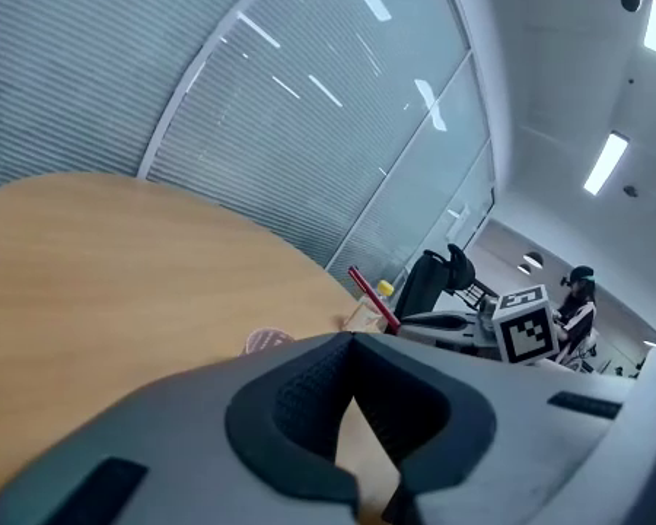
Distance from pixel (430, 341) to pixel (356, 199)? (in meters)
About 1.093 meters
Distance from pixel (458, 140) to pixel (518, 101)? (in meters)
About 1.367 meters
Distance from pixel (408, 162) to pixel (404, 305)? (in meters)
About 1.007 meters
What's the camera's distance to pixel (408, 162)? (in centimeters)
About 127.3 centimeters
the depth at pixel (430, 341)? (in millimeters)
About 253 millimeters
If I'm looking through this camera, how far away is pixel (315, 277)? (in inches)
About 30.7 inches
